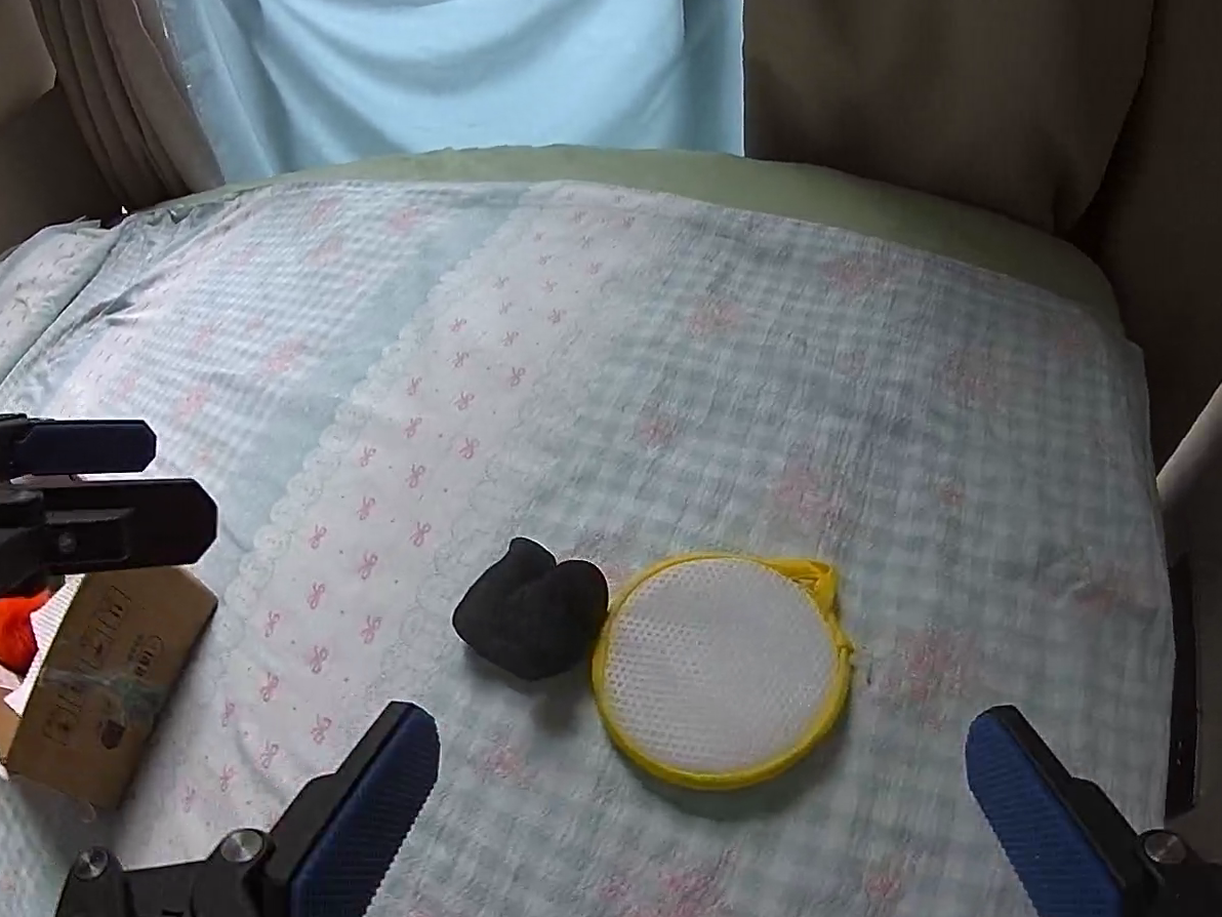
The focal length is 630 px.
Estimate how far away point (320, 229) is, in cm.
54.8
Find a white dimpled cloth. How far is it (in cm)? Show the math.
Position in the image: (722, 662)
Edges: (594, 659), (846, 683)
Span in the image = √((846 - 594)² + (683 - 659)²) = 253 px
Physical span ≈ 10.8 cm
Depth = focal length × physical span / span in the image = 630 × 10.8 / 253 = 26.9 cm
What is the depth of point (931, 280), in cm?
41.8
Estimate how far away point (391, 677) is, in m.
0.288
